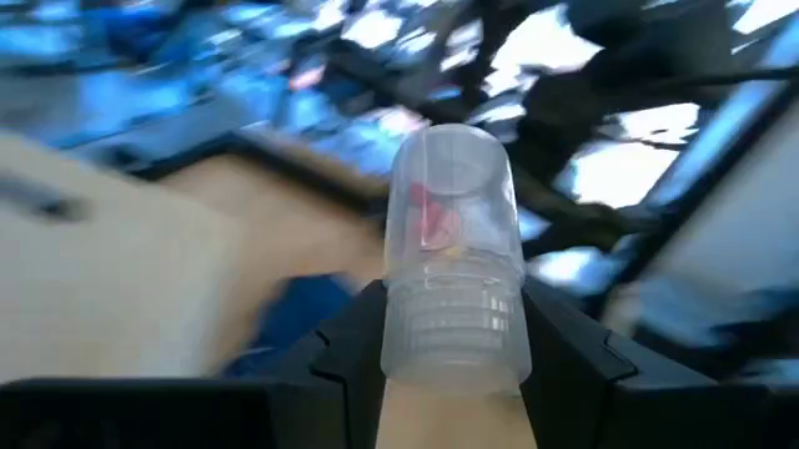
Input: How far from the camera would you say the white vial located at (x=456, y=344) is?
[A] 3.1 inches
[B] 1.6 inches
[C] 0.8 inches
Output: [A]
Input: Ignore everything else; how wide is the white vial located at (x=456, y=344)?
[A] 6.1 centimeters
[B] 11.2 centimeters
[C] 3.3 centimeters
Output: [C]
